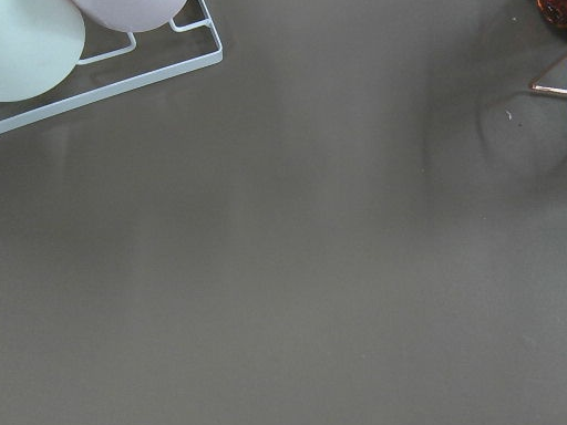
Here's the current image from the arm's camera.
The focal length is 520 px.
Point (14,27) lies at roughly 24.4 centimeters from the camera.
The direct distance between point (539,407) and point (14,27) works out to 39.3 centimeters.
The camera is separated from point (184,290) by 35.1 centimeters.
The estimated distance from point (513,297) to point (0,313) is 34.9 centimeters.
Point (0,313) sits 33.9 centimeters from the camera.
Point (498,413) lies at a distance from point (184,290) of about 23.2 centimeters.
From the viewpoint of this photo, point (517,101) is 40.0 centimeters away.
